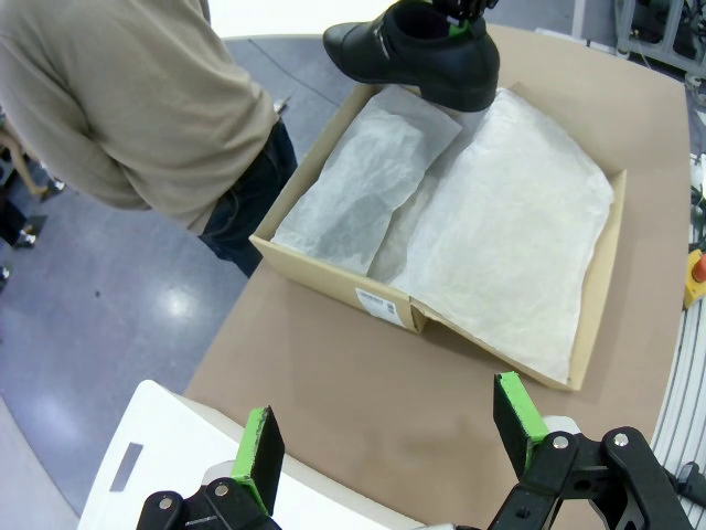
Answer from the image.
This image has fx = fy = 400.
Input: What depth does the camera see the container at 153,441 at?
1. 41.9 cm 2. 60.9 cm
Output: 1. 41.9 cm
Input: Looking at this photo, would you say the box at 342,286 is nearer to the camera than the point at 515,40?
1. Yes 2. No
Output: 1. Yes
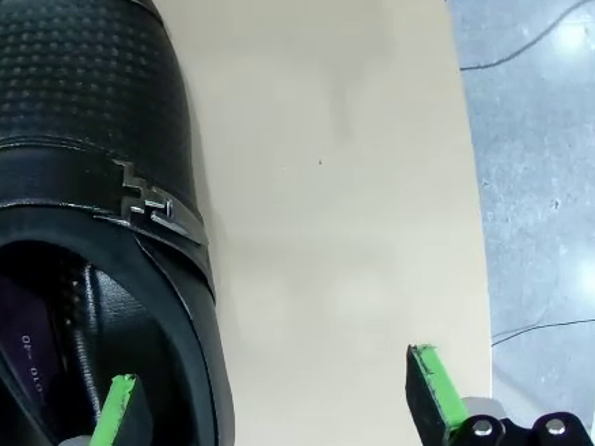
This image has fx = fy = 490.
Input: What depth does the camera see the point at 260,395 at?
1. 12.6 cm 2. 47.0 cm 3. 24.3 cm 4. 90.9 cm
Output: 3. 24.3 cm
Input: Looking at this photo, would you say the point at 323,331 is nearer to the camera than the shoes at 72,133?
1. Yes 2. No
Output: 2. No
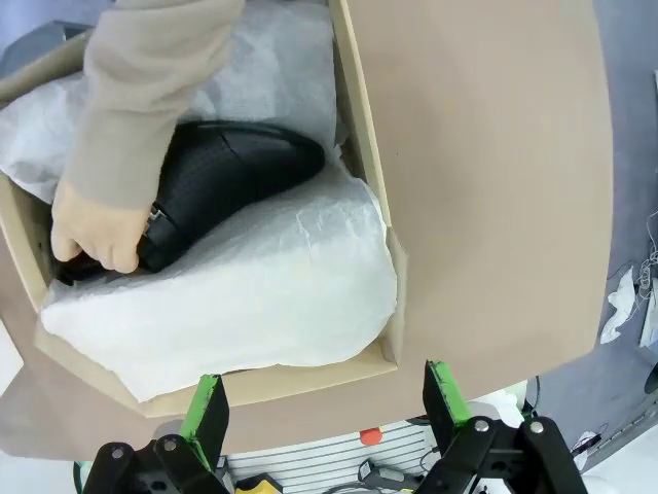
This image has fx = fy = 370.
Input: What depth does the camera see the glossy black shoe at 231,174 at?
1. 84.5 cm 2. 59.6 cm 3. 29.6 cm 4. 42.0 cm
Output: 3. 29.6 cm
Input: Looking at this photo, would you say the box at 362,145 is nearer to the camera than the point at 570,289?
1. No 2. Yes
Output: 2. Yes
